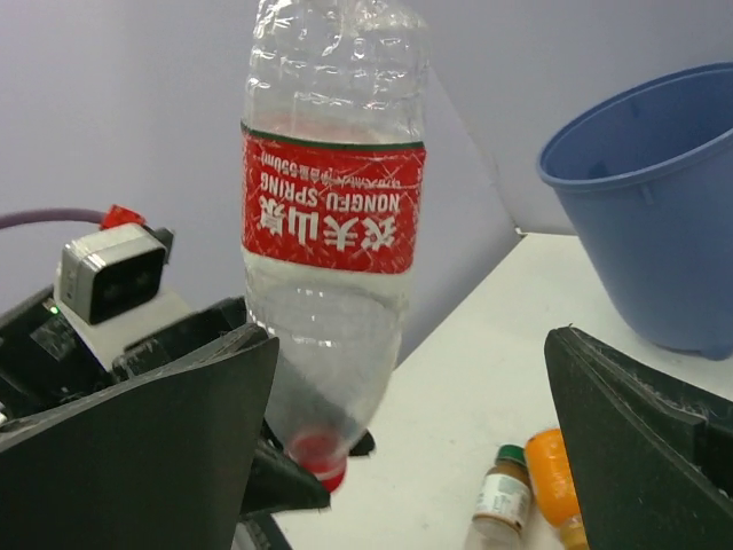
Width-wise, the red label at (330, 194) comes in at 4.3 cm.
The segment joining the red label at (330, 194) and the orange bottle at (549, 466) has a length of 43.2 cm.
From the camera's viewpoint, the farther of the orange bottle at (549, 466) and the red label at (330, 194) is the orange bottle.
